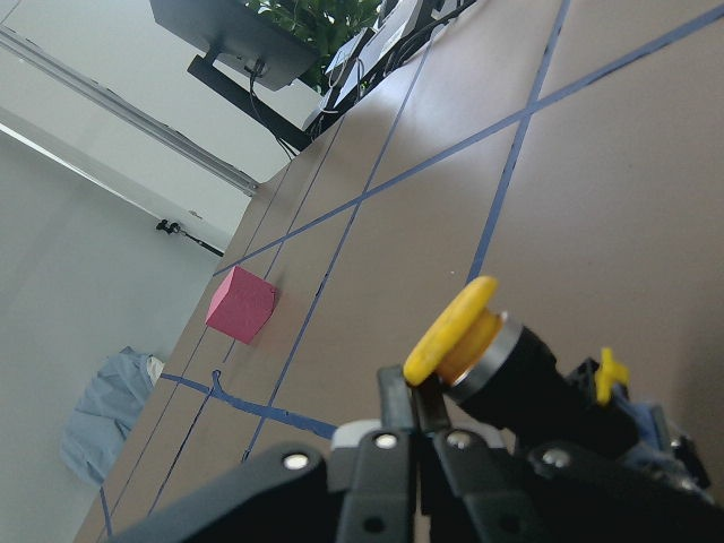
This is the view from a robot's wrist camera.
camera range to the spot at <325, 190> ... 707 millimeters
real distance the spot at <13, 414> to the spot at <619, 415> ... 2300 millimeters
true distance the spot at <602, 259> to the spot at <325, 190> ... 510 millimeters
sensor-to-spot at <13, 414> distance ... 1921 millimeters
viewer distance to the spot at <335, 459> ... 106 millimeters
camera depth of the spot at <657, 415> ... 142 millimeters
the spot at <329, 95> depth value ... 1158 millimeters
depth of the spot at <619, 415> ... 142 millimeters
